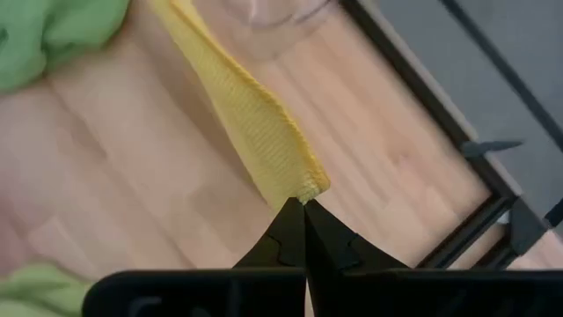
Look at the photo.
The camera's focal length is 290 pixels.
Measured from the camera, pixel (435,213) is 405 mm away.
From the camera's viewpoint, the closer of pixel (110,215) and pixel (552,187) is pixel (110,215).
Between pixel (79,180) and pixel (101,175), the distance is 28 mm.
The distance from the camera to pixel (79,180) is 363 mm.
Measured from the camera, pixel (101,175) is 366 mm away.
Between pixel (110,215) and pixel (552,187), the distance is 1838 mm.
The real-world distance between pixel (376,169) and pixel (435,213) is approximately 108 mm.
From the viewpoint of this photo, pixel (74,257) is 352 mm away.
